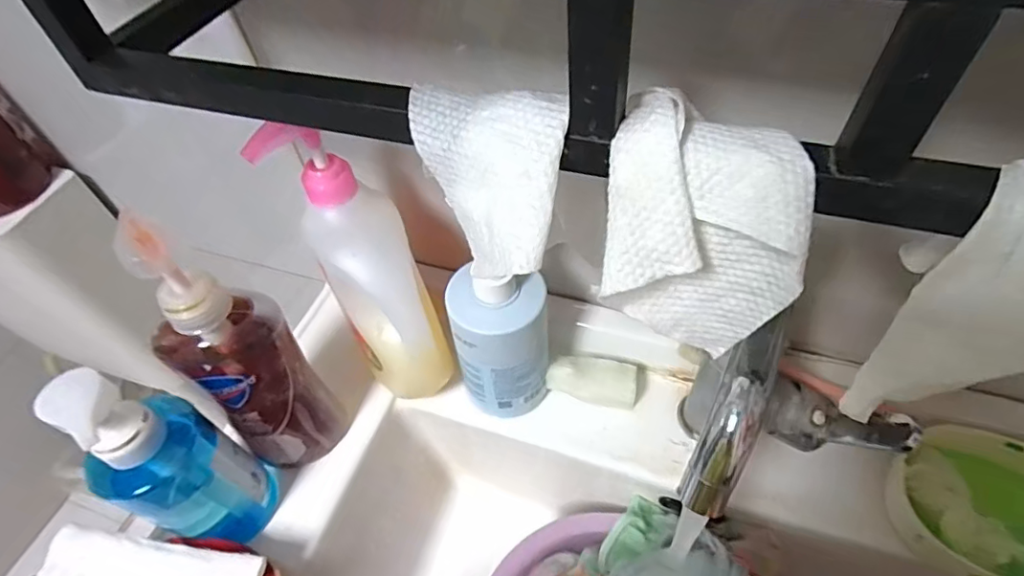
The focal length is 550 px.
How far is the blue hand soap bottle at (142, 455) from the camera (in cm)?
35.9
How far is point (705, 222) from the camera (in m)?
0.202
